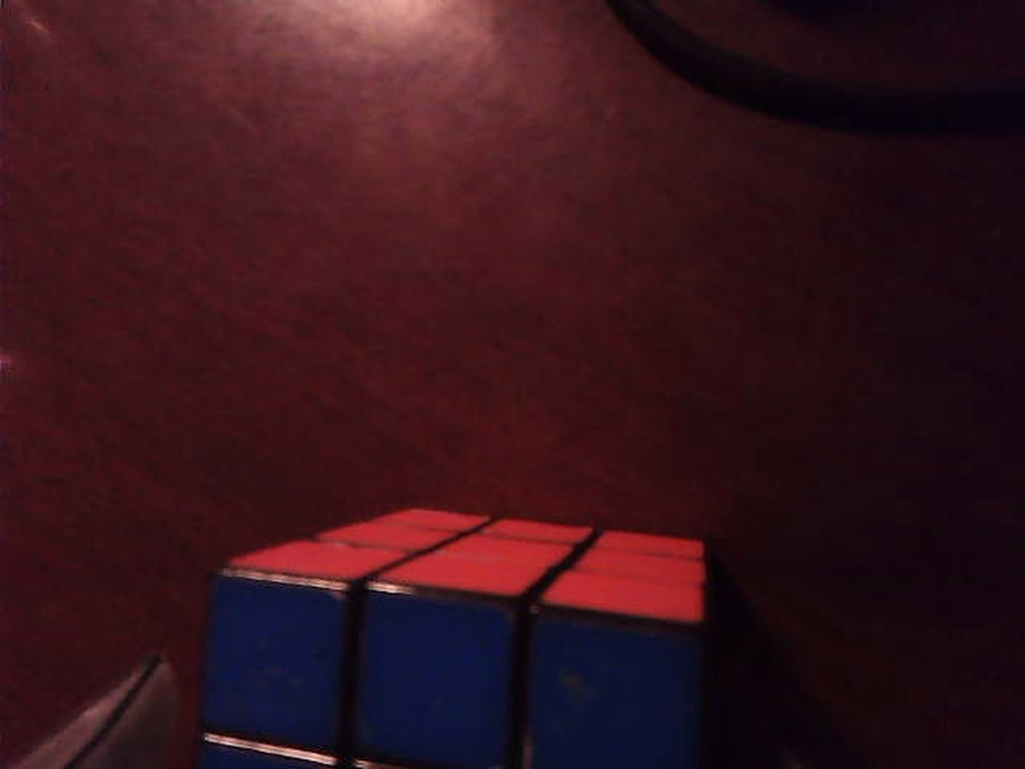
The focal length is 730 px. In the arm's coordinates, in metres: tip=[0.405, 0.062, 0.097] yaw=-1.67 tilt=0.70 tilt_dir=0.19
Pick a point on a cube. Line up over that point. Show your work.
Cube: pixel (617, 648)
Going straight down, the gripper lands at: (453, 665)
Gap right in the picture ≈ 0.023 m
Gap up in the picture ≈ 0.008 m
Picture right, in the arm's axes = (cos(yaw), sin(yaw)) = (cos(-1.67), sin(-1.67)) = (-0.099, -0.995)
Picture up, in the arm's axes = (-sin(yaw), cos(yaw)) = (0.995, -0.099)
Move = gap right * picture right + gap up * picture up = 0.023 * (-0.099, -0.995) + 0.008 * (0.995, -0.099) = (0.006, -0.024) m
Goal = tip + move = (0.405, 0.062) + (0.006, -0.024) = (0.411, 0.038) m
Length of the move = sqrt(0.006^2 + (-0.024)^2) = 0.025 m
Already lined up (within 0.02 m)? 0.025 >= 0.02, so no
